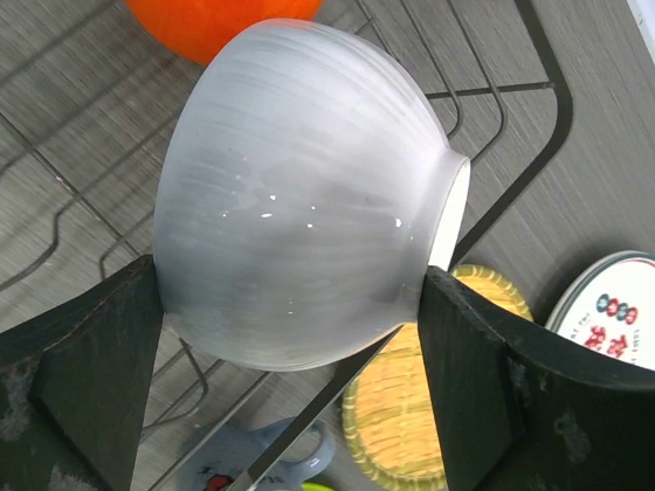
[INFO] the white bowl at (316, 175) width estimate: 8 cm.
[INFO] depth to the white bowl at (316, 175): 13 cm.
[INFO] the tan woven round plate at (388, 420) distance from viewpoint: 37 cm.
